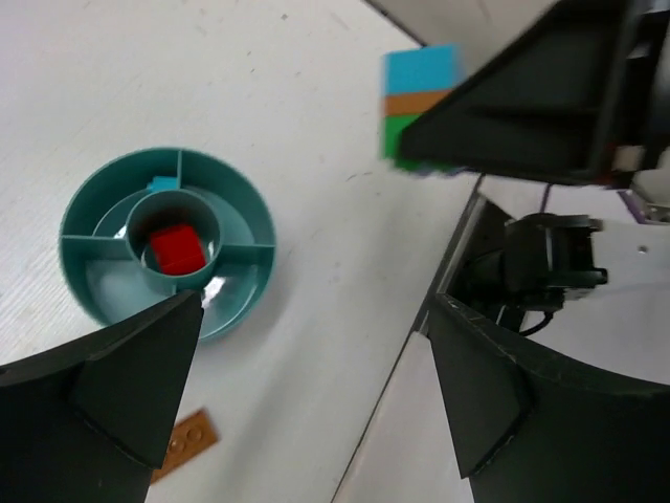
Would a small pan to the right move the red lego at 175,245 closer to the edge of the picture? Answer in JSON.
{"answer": "yes"}
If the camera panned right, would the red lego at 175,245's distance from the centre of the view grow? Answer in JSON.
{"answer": "yes"}
